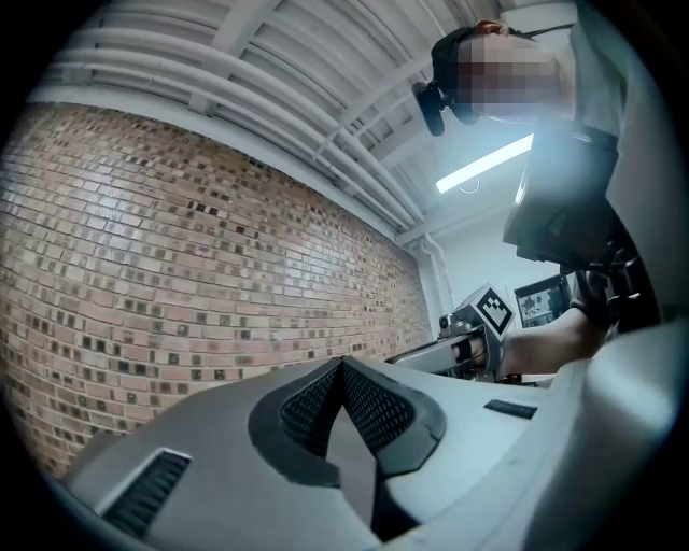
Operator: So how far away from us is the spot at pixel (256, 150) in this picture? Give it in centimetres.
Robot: 102.5 centimetres.
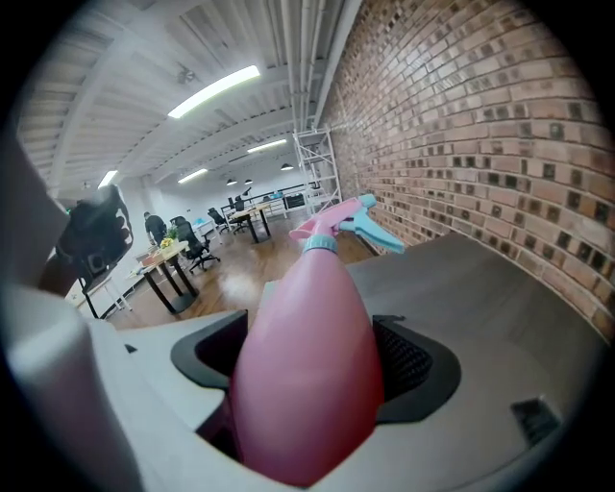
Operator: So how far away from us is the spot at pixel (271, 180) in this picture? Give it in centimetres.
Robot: 476.3 centimetres.
